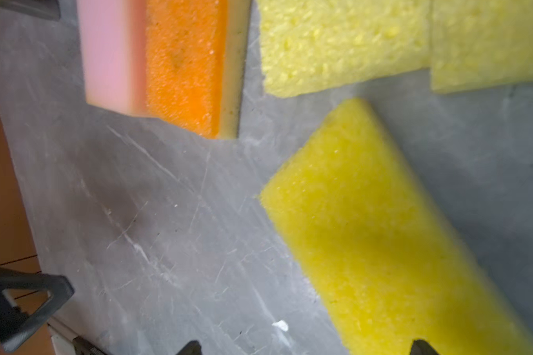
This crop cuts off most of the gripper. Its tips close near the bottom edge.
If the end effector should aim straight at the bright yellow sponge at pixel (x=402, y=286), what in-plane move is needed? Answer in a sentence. Before approaching the bright yellow sponge at pixel (x=402, y=286), the arm must first move 40 millimeters right and 11 millimeters up.
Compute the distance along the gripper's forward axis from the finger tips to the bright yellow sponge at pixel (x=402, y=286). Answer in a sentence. The along-axis distance from the fingertips to the bright yellow sponge at pixel (x=402, y=286) works out to 19 millimeters.
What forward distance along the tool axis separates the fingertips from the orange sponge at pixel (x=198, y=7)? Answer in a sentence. In the gripper's forward direction, the gap from the tips to the orange sponge at pixel (x=198, y=7) measures 109 millimeters.
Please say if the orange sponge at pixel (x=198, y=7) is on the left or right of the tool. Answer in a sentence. With the gripper as reference, the orange sponge at pixel (x=198, y=7) sits to the left.
